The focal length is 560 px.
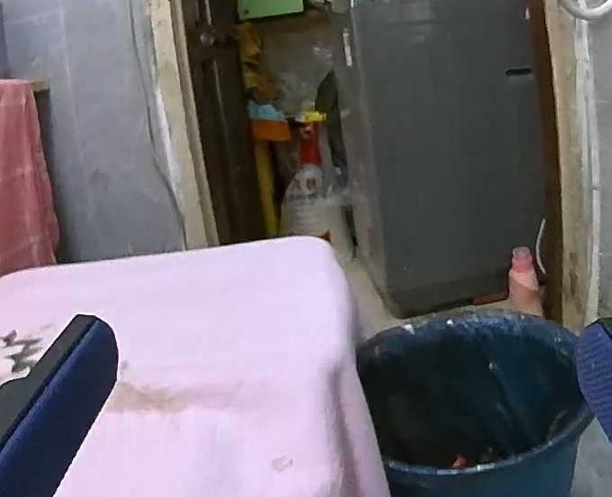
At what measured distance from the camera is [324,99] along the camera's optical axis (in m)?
1.862

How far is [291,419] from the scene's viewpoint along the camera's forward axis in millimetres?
346

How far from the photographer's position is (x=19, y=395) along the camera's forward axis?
84mm

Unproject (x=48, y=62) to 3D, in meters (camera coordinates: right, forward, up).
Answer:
(-0.464, 0.869, 0.312)

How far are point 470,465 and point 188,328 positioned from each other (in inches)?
16.58

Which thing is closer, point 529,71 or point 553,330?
point 553,330

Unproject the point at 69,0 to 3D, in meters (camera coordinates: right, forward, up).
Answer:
(-0.422, 0.835, 0.415)

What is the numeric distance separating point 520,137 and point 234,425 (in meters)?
1.159

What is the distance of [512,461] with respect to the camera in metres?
0.391

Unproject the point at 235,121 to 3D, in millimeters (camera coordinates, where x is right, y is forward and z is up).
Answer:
(-222, 1683, 392)

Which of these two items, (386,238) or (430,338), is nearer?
(430,338)

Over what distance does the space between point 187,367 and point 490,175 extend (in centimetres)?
108.8

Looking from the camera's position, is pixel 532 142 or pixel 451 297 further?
pixel 451 297

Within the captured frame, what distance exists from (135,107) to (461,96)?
759 mm

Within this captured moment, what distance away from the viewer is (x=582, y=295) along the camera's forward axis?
1.011 metres

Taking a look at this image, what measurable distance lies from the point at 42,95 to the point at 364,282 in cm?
111.3

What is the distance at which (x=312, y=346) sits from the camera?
0.405 meters

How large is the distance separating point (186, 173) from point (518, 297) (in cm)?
74.1

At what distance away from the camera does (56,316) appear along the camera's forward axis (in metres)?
0.527

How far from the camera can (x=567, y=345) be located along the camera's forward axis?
52.9 cm

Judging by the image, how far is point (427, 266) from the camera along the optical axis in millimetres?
1382

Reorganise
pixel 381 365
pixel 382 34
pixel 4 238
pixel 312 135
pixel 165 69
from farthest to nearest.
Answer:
pixel 312 135 > pixel 382 34 > pixel 165 69 > pixel 4 238 > pixel 381 365

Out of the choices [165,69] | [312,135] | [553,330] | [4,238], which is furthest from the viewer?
[312,135]
